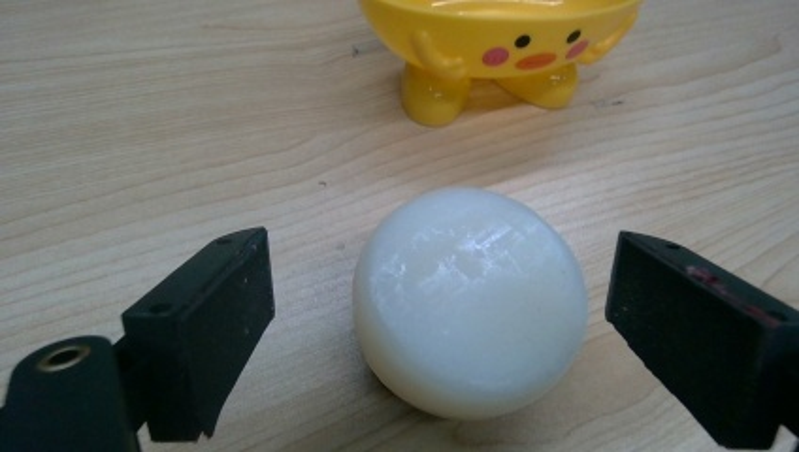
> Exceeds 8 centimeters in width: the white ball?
no
